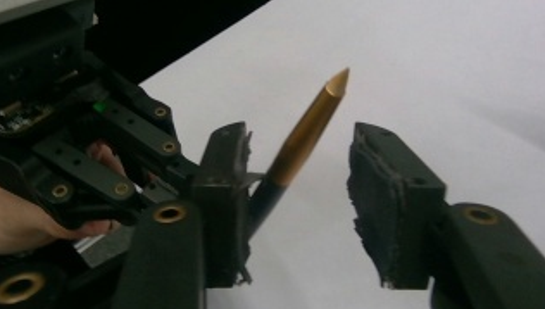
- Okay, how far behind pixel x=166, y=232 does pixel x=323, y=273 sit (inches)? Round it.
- Roughly 7 inches
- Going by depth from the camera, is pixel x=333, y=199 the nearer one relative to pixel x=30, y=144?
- No
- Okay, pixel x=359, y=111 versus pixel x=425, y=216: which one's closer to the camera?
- Pixel x=425, y=216
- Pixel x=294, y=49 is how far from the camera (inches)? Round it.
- Roughly 16 inches
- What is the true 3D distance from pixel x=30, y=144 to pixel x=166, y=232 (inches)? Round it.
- Roughly 5 inches
